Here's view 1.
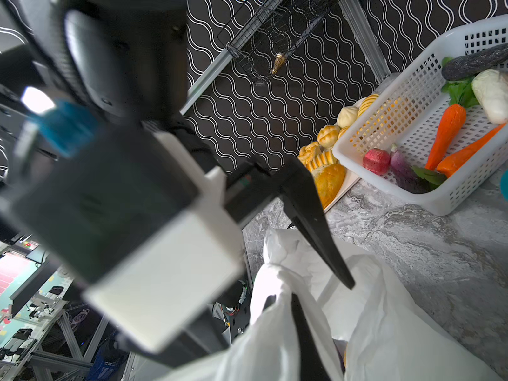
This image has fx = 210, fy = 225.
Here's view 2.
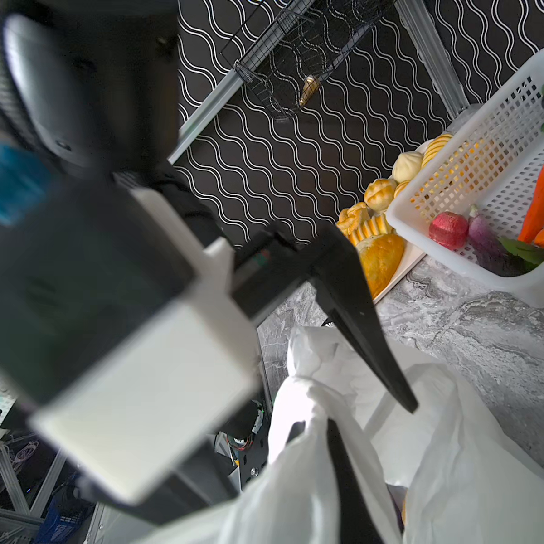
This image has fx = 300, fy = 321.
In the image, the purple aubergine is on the right.
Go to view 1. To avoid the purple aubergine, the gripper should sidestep left.
